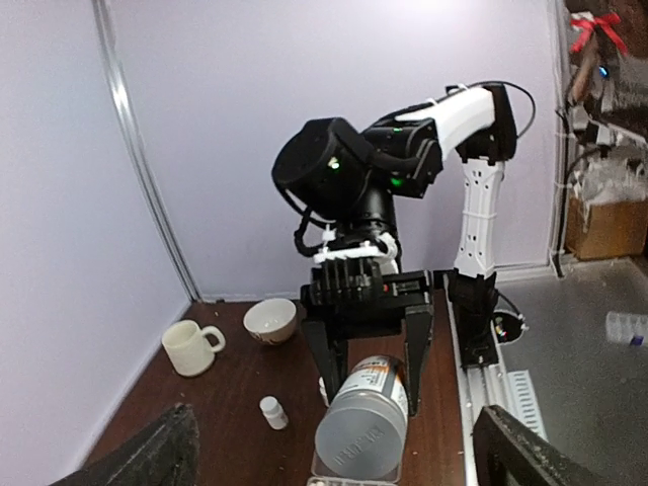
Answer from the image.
Q1. How far away is the bottle near (x=360, y=434) from the hand's fingertips in mm? A rough figure will do.
A1. 91 mm.

